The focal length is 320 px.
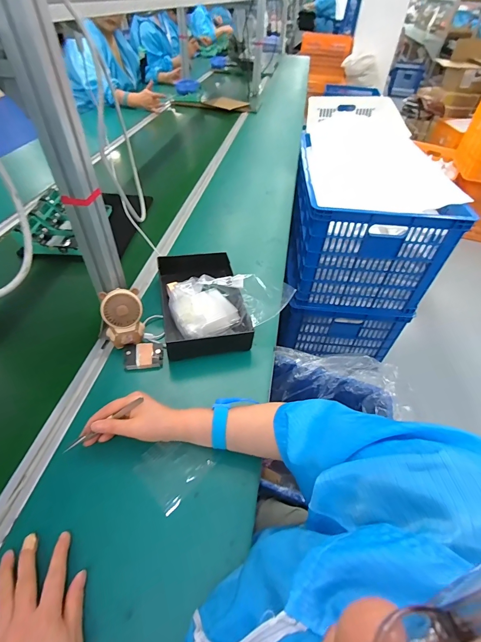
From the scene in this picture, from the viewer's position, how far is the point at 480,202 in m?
2.250

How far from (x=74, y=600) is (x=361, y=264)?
1.029m

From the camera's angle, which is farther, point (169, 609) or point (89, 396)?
point (89, 396)

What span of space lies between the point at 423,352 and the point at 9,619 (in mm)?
1970

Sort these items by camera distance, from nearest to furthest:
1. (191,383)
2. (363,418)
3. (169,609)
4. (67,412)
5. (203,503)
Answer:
1. (363,418)
2. (169,609)
3. (203,503)
4. (67,412)
5. (191,383)

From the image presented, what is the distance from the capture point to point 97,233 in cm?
49.8

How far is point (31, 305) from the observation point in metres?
0.756

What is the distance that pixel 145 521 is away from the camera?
419 millimetres

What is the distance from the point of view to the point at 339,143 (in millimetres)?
1618

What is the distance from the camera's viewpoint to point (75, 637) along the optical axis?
328 mm

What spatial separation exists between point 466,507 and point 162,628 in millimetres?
360

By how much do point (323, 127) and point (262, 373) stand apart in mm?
1758

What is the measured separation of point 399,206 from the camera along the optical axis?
1.125 metres

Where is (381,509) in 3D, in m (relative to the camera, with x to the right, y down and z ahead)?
(0.100, 0.134, 0.226)

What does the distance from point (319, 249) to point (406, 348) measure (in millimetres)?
1153

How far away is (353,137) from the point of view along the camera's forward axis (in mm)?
1610

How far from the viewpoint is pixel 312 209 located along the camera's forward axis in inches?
36.84

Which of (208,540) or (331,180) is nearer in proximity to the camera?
(208,540)

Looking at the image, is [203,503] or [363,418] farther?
[203,503]

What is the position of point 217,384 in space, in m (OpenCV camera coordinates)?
(-0.041, 0.116, 0.578)

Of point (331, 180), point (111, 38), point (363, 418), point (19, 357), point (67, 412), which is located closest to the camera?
point (363, 418)

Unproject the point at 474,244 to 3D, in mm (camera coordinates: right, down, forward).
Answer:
(1600, -521, 2177)

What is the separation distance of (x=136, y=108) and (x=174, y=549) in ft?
6.507
